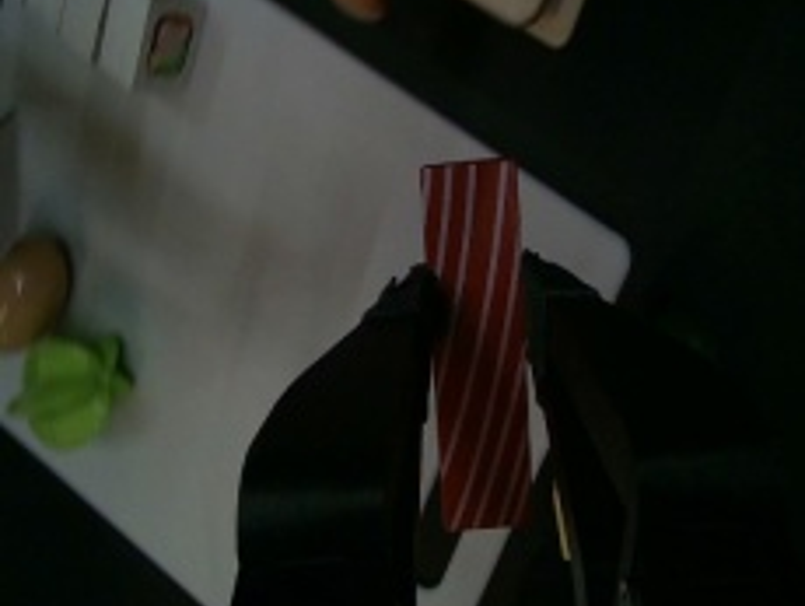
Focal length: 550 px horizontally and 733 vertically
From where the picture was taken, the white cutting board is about 27 centimetres away.
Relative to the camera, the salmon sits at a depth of 13 centimetres.
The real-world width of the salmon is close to 2 centimetres.
